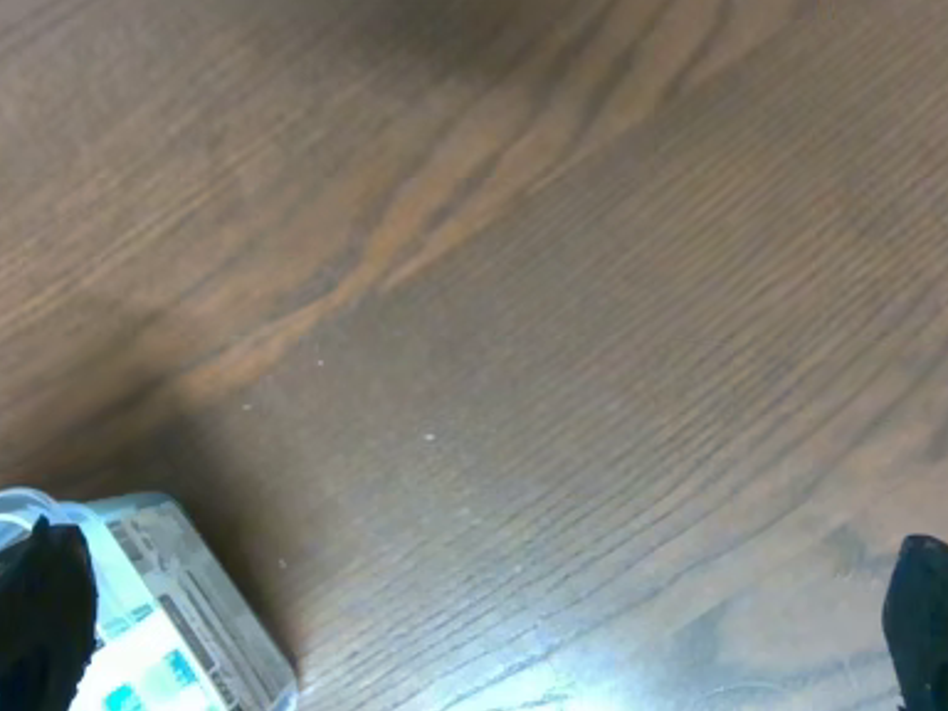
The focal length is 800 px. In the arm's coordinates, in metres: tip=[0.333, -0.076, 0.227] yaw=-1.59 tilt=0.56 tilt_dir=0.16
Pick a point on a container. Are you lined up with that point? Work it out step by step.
Container: at (186, 687)
Going straight down, the gripper lands at: (556, 457)
Error right in the picture ≈ -0.126 m
Error up in the picture ≈ -0.076 m
Picture right, in the arm's axes = (cos(yaw), sin(yaw)) = (cos(-1.59), sin(-1.59)) = (-0.019, -1.000)
Picture up, in the arm's axes = (-sin(yaw), cos(yaw)) = (1.000, -0.019)
Move = error right * picture right + error up * picture up = -0.126 * (-0.019, -1.000) + (-0.076) * (1.000, -0.019) = (-0.074, 0.127) m
Target = tip + move = (0.333, -0.076) + (-0.074, 0.127) = (0.259, 0.051) m
Distance to move = sqrt((-0.074)^2 + 0.127^2) = 0.147 m
Lined up (within 0.02 m)? 0.147 >= 0.02, so no
